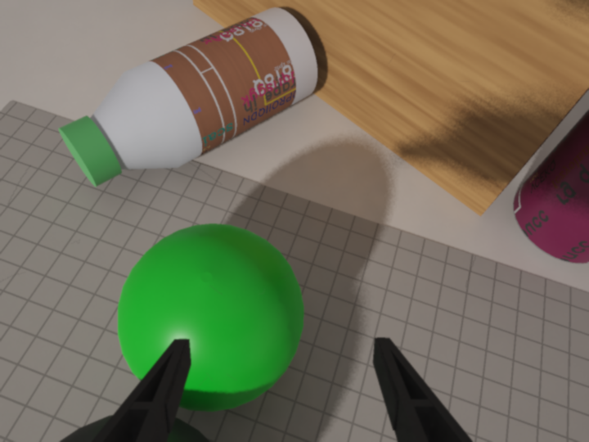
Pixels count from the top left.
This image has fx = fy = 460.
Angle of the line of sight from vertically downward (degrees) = 31
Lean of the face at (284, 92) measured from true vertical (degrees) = 8
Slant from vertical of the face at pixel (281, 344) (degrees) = 28
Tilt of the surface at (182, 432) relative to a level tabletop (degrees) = 64
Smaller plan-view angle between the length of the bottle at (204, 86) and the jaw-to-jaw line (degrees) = 39
